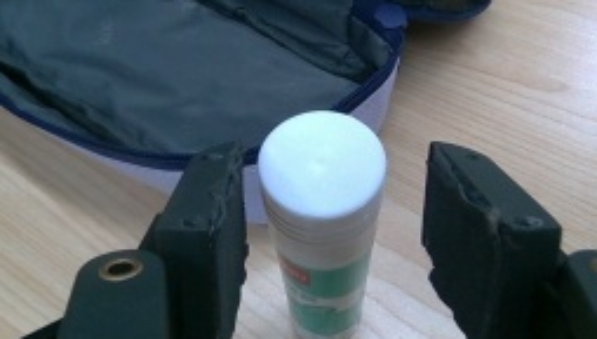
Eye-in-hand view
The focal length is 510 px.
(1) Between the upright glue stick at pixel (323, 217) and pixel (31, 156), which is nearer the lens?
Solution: The upright glue stick at pixel (323, 217)
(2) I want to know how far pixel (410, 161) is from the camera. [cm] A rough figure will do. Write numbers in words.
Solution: Twenty-one centimetres
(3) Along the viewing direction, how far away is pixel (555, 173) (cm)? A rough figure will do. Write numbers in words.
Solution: Twenty-one centimetres
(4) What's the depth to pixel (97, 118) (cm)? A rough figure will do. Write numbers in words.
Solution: Twenty-one centimetres
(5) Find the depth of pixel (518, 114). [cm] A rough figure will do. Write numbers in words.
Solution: Twenty-two centimetres
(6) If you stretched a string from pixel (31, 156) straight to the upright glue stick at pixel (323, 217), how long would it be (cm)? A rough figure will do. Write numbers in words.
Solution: Nineteen centimetres
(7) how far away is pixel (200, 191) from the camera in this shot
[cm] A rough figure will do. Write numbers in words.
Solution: Eight centimetres
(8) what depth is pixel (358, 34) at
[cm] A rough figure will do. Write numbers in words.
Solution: Twenty-two centimetres
